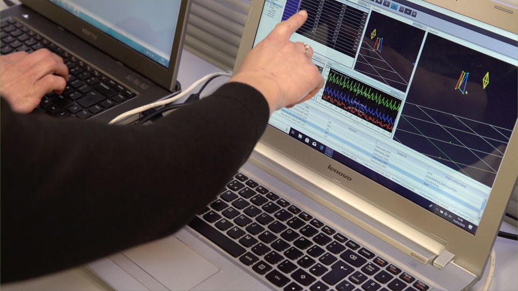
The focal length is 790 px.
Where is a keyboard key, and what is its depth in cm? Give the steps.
Pixel: (217, 237)
Edges: (191, 220), (242, 254)
Size in pixels = √((242 - 191)² + (254 - 220)²) = 61 px
True size ≈ 8.0 cm
Distance = focal length × true size / size in pixels = 790 × 8.0 / 61 = 103.6 cm
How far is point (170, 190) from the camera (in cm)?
83.7
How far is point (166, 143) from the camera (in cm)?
83.8
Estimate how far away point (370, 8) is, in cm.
104.4
